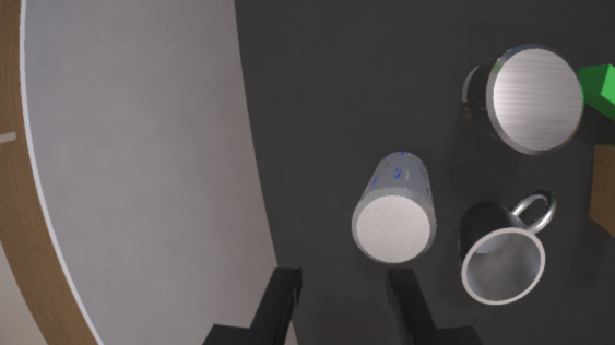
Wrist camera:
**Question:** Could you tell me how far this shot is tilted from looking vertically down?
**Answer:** 23°

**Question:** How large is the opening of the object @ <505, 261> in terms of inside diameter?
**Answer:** 2.6 in

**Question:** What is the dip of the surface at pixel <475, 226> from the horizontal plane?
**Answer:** 87°

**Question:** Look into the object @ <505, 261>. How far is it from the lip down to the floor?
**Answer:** 3.1 in

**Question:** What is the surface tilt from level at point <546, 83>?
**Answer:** 0°

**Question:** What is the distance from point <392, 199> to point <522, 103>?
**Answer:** 4.1 in

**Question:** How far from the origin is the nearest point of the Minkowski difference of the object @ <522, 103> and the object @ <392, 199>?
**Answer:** 2.4 in

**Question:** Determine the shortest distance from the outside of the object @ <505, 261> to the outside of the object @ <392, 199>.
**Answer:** 1.7 in

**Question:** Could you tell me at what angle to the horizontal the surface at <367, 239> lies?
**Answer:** 0°

